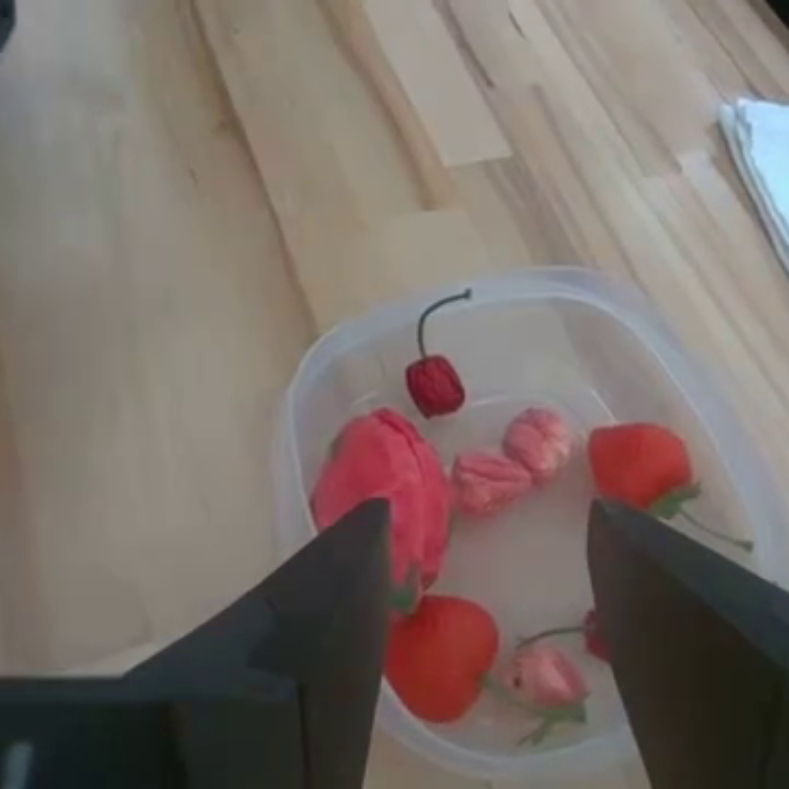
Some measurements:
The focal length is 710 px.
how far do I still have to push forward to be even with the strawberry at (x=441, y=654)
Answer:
86 mm
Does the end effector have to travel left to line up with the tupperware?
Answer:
nope
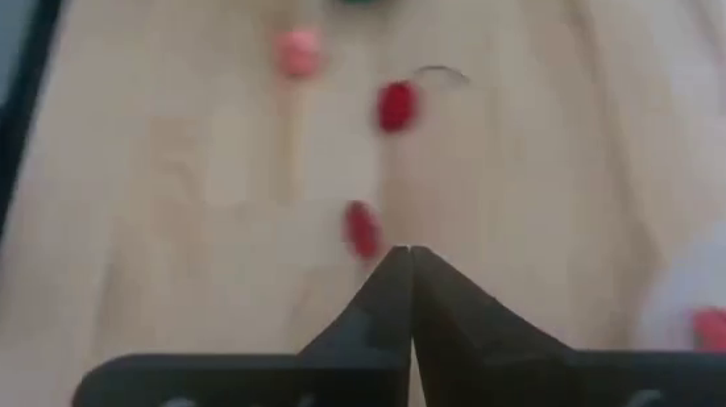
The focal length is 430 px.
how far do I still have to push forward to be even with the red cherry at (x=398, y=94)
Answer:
144 mm
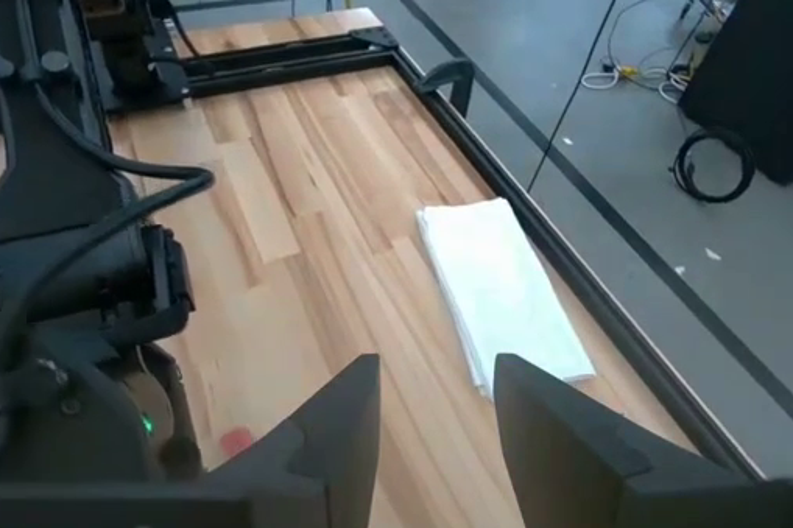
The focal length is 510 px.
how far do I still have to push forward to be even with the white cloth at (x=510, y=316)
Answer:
368 mm
